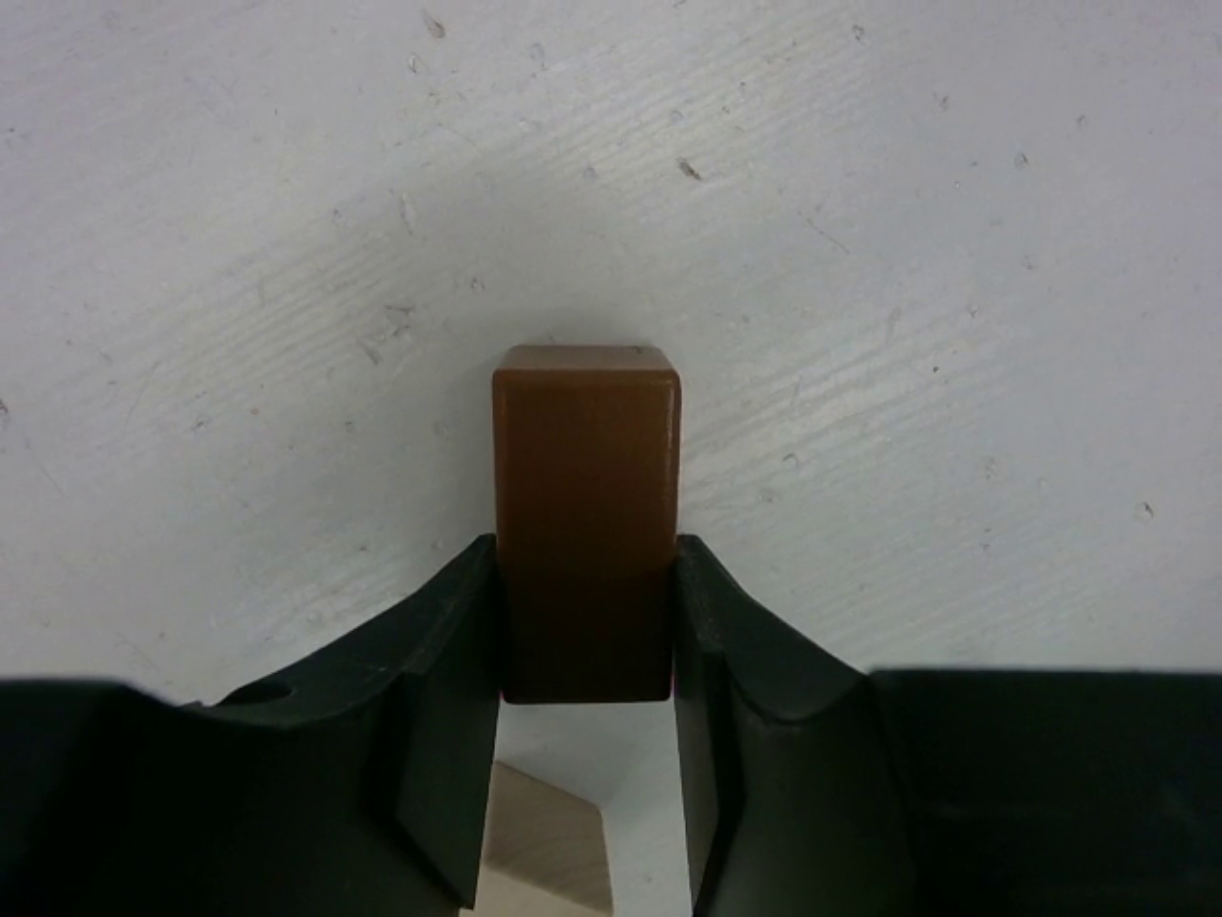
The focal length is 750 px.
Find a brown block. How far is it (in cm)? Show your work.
Location: (583, 415)
Edge pixels: (497, 524), (674, 524)
Apparent size = 674 - 497 = 177 px
Actual size ≈ 3.0 cm
Distance = focal length · actual size / apparent size = 750 · 3.0 / 177 = 12.7 cm
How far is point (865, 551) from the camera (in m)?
0.168
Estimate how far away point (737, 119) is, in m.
0.139
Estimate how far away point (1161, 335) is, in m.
0.162
